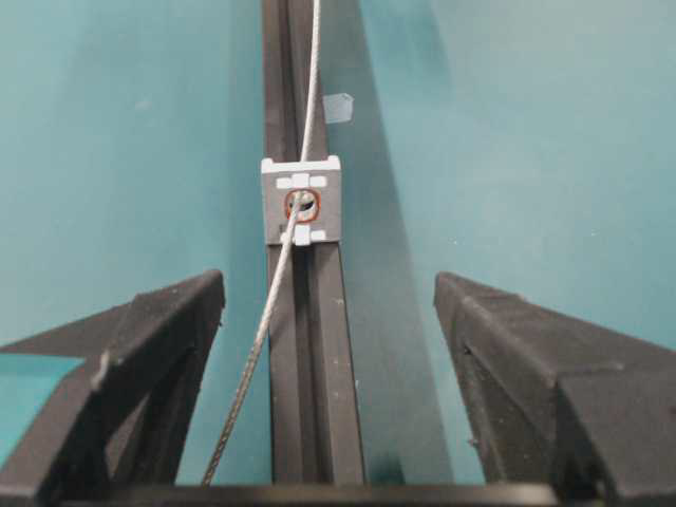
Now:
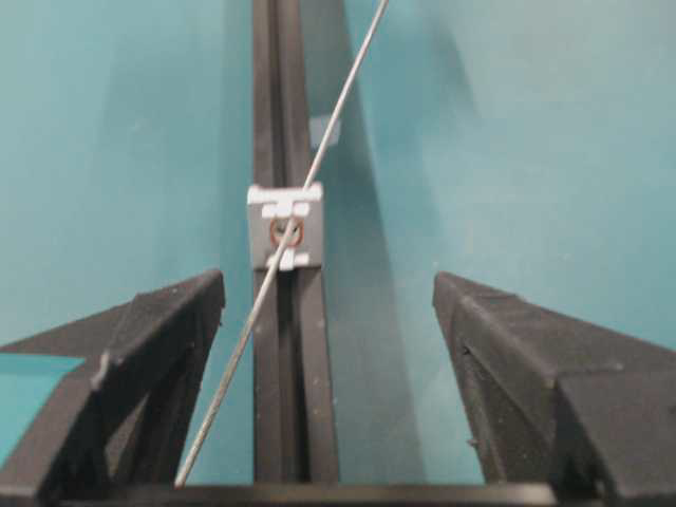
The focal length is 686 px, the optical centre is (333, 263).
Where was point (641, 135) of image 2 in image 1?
[666, 107]
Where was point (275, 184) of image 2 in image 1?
[288, 158]
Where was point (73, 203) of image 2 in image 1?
[79, 184]
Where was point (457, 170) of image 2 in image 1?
[476, 145]
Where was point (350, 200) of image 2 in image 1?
[365, 177]
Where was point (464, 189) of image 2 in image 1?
[483, 165]
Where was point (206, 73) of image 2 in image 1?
[214, 50]
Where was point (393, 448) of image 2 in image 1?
[416, 431]
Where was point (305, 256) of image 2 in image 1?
[322, 230]
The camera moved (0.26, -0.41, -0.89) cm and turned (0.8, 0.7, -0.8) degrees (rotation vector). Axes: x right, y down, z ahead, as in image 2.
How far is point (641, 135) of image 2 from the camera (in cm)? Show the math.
Match in image 1: (666, 107)
Lens distortion: small
Without the rotation = (666, 107) rotated by (-0.8, -0.7, 0.8) degrees = (657, 122)
Parallax in x = 657 - 641 = 16 px
Pixels from centre = 657 - 333 = 324 px
Depth = (focal length * move right - pixels from centre * move ahead) / parallax = (686 * 0.26 - 324 * (-0.89)) / 16 = (178.36 - (-288.36)) / 16 = 466.72 / 16 = 29.2 cm
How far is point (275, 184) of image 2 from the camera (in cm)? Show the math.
Match in image 1: (288, 158)
Lens distortion: small
Without the rotation = (288, 158) rotated by (-0.8, -0.7, 0.8) degrees = (281, 167)
Parallax in y = 167 - 184 = -17 px
Pixels from centre = 167 - 263 = -96 px
Depth = (focal length * move down - pixels from centre * move ahead) / parallax = (686 * (-0.41) - (-96) * (-0.89)) / (-17) = (-281.26 - 85.44) / (-17) = -366.7 / (-17) = 21.6 cm
